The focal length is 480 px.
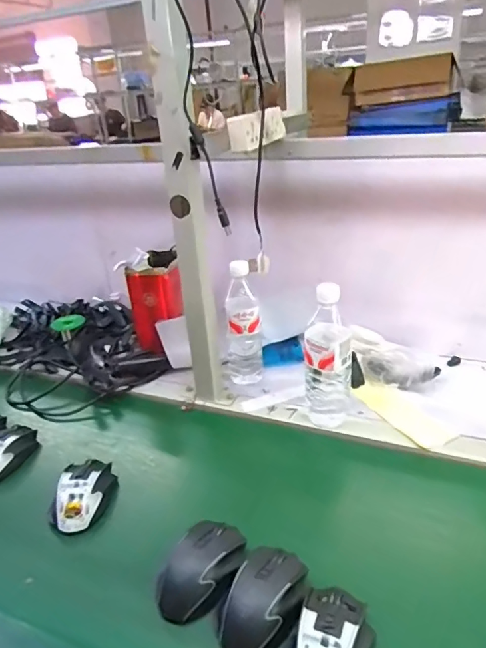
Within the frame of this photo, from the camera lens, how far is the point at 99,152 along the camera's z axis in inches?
60.92

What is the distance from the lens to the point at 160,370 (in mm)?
931

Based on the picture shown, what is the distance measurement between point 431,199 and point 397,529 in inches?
22.81

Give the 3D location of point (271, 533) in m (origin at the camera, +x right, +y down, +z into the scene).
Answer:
(0.050, 0.367, 0.832)

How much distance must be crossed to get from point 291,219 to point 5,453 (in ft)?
2.06

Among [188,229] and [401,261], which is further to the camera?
[401,261]

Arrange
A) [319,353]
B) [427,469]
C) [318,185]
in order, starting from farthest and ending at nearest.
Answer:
[318,185] > [427,469] > [319,353]

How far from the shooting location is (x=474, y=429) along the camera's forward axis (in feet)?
2.37

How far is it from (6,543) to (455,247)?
2.838 ft

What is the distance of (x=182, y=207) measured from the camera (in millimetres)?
684

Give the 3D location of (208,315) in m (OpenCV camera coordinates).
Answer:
(-0.056, -0.015, 0.772)

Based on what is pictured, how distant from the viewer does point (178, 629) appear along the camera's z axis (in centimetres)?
48.7

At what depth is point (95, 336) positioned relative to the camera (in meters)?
1.04

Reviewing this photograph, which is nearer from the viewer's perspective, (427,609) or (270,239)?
(427,609)

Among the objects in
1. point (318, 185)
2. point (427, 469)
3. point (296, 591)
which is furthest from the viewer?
point (318, 185)

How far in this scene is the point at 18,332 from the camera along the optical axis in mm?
1135

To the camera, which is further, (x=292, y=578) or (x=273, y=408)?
(x=273, y=408)

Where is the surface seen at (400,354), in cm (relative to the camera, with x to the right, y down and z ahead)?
(26.9, 5.3, 81.2)

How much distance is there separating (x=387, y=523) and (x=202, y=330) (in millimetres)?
440

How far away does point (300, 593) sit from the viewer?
48.3cm

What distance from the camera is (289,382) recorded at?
2.830 ft

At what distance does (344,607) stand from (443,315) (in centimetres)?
61.0

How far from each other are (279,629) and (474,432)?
0.42m
